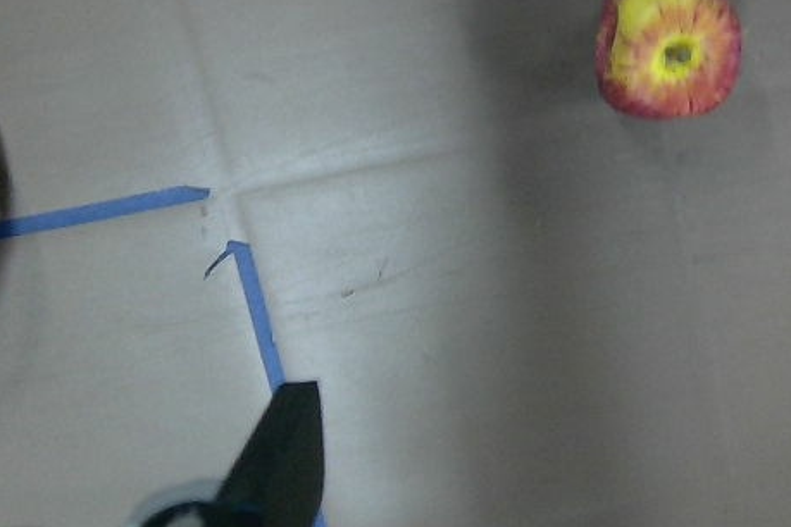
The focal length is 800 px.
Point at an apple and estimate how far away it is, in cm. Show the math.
Location: (669, 31)
Opposite edges: (597, 45), (740, 45)
Span in the image = 740 − 597 = 143 px
Actual span ≈ 6.3 cm
Depth = focal length × actual span ÷ span in the image = 800 × 6.3 ÷ 143 = 35.2 cm
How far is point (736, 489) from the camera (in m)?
0.464
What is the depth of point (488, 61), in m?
0.417
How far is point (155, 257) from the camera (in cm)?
43.9
